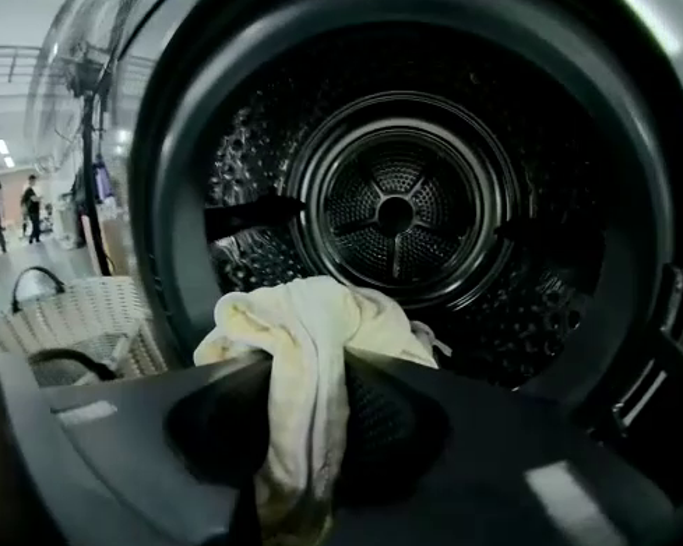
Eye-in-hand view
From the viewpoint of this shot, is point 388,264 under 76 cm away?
yes
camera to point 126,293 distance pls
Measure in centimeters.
About 31.5 cm.
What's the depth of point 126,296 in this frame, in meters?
I'd estimate 0.316 m.
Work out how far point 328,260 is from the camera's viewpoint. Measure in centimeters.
The camera is 54.6 cm from point 328,260.
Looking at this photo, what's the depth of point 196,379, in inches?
About 2.3 in.
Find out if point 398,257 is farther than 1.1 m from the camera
no
